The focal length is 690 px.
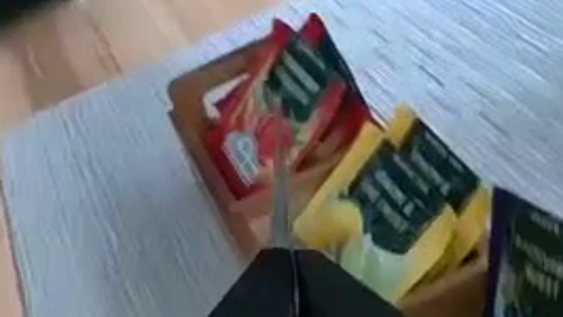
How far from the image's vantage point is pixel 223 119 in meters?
0.332

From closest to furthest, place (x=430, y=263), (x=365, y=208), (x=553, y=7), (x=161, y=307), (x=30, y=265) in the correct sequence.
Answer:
(x=430, y=263)
(x=365, y=208)
(x=161, y=307)
(x=30, y=265)
(x=553, y=7)

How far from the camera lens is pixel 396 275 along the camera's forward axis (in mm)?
242

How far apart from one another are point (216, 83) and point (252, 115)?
0.032 meters

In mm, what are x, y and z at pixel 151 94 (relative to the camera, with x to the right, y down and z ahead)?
(-85, -42, 441)

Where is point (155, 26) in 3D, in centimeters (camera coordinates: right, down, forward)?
(-9.5, -9.9, 50.6)

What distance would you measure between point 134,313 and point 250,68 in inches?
5.04

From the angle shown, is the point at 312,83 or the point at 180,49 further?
the point at 180,49

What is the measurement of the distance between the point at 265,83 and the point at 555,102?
14.9 cm

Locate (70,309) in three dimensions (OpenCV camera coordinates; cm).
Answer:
(-10.2, 7.3, 32.2)

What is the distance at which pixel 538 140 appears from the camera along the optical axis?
13.21 inches

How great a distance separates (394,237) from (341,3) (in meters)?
0.259

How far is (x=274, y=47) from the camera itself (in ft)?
1.045

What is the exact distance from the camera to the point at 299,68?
29.9 centimetres

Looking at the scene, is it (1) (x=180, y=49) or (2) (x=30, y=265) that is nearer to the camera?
(2) (x=30, y=265)

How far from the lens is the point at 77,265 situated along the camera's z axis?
34.3 cm

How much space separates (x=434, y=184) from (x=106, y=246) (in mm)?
179

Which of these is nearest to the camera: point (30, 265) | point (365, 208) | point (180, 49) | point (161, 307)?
point (365, 208)

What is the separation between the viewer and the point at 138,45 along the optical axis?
49.1 centimetres

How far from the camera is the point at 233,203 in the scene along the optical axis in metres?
0.280

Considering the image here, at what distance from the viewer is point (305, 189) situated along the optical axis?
28.5 cm

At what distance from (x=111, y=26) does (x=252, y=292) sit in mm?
471

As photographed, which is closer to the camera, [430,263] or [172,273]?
[430,263]
